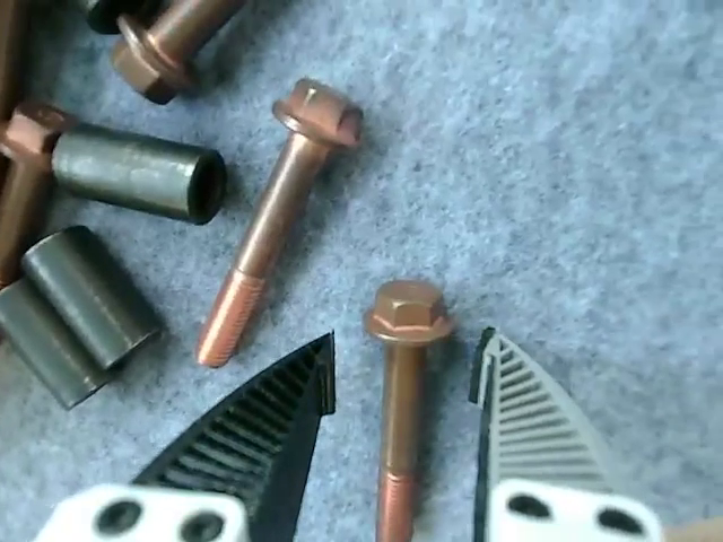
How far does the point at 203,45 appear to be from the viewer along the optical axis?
10.7cm

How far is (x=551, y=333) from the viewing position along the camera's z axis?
117mm

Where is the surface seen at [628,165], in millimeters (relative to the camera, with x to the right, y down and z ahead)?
(55, -22, 106)

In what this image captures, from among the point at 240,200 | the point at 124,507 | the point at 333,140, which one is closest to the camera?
the point at 124,507

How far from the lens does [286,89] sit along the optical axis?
115 mm

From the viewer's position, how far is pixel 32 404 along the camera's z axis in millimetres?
151

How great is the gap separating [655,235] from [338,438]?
0.089 metres

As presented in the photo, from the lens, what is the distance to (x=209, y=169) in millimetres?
113

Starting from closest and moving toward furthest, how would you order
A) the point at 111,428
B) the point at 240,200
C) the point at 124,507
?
the point at 124,507
the point at 240,200
the point at 111,428

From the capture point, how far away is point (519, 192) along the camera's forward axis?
0.111 meters

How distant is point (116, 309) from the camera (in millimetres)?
122

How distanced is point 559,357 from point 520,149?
0.158 feet

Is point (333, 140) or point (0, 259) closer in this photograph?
point (333, 140)

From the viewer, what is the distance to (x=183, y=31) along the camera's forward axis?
0.104 m

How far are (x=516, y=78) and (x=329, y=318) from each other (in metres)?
0.068

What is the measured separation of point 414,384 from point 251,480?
4.8 centimetres

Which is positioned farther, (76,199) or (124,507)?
(76,199)

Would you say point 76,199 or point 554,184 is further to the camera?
point 76,199

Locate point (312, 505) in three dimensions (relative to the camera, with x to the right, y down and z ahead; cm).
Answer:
(-1.3, 6.4, 14.0)

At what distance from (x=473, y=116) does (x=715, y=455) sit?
9.5cm

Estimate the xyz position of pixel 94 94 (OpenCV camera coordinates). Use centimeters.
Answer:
(-6.4, -4.2, 12.4)

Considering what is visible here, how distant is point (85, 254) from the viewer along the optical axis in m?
0.123
